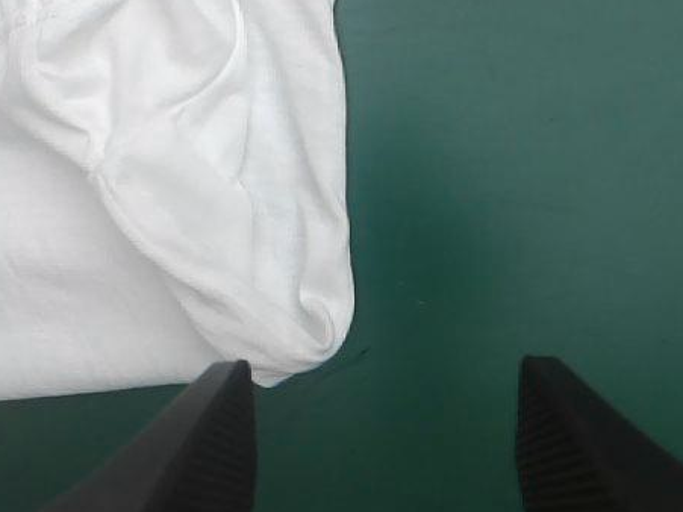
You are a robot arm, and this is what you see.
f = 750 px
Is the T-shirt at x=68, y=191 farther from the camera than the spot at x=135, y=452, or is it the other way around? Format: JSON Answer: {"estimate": "T-shirt at x=68, y=191"}
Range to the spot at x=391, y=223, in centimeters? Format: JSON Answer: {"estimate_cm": 24.9}
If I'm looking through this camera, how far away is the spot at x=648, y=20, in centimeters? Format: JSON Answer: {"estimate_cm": 23.6}
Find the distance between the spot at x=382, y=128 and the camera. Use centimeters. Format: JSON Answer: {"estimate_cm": 24.5}
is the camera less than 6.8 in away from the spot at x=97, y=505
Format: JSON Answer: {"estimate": true}
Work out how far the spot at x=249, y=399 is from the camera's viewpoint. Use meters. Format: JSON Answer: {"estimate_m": 0.120}
